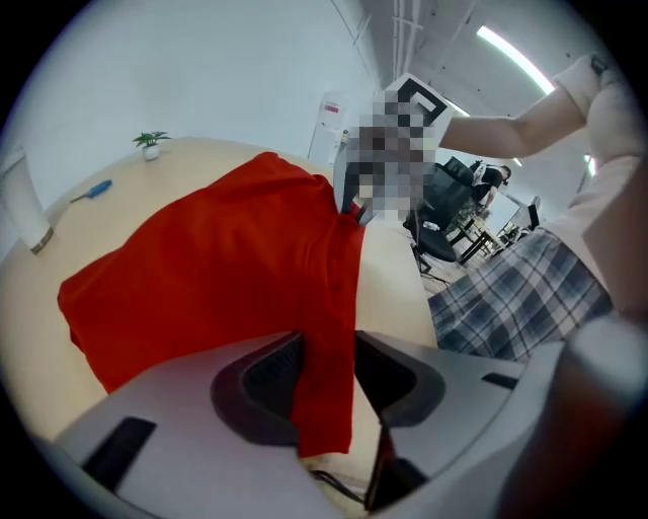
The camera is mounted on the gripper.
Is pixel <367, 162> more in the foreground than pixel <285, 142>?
Yep
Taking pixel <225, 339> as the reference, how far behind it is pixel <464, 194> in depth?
Around 39.7 inches
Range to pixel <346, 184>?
Around 7.7 inches
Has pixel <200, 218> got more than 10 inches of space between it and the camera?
Nope
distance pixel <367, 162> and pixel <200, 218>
Around 8.4 inches
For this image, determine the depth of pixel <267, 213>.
Around 7.2 inches
